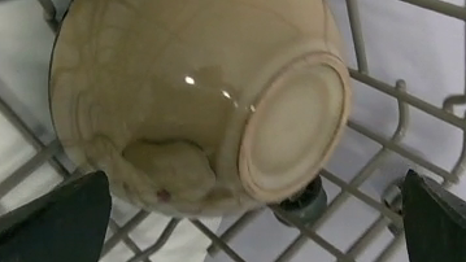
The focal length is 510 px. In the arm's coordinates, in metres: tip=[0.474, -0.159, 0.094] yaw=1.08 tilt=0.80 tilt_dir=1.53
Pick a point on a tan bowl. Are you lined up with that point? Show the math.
Tan bowl: at (201, 82)
Going straight down, the gripper lands at: (236, 173)
Error right in the picture ≈ -0.004 m
Error up in the picture ≈ 0.029 m
Picture right, in the arm's axes = (cos(yaw), sin(yaw)) = (cos(1.08), sin(1.08)) = (0.471, 0.882)
Picture up, in the arm's axes = (-sin(yaw), cos(yaw)) = (-0.882, 0.471)
Move = error right × picture right + error up × picture up = -0.004 × (0.471, 0.882) + 0.029 × (-0.882, 0.471) = (-0.027, 0.010) m
Goal = tip + move = (0.474, -0.159) + (-0.027, 0.010) = (0.447, -0.149) m
Distance to move = √((-0.027)² + 0.010²) = 0.029 m
Lined up (within 0.02 m)? 0.029 ≥ 0.02, so no
